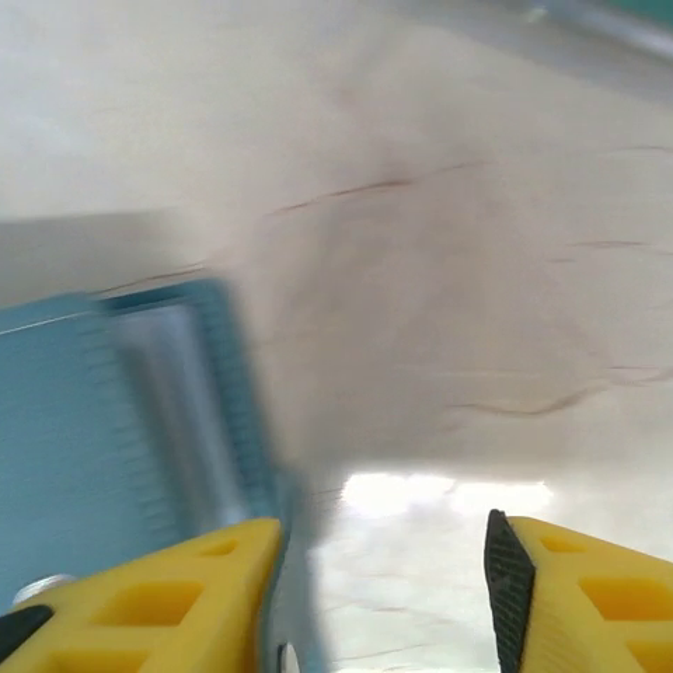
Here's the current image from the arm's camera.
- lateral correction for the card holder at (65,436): Left
